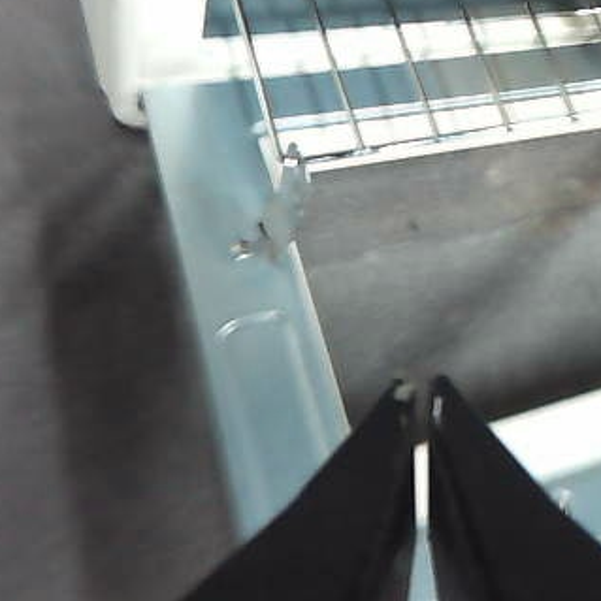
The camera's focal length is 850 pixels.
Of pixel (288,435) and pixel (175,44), pixel (175,44) is higher.
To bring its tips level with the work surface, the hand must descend 14.2 cm.
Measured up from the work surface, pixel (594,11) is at 5.9 cm.
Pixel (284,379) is 4.3 cm above the work surface.
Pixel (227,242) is 4.2 cm above the work surface.
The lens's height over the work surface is 26.5 cm.
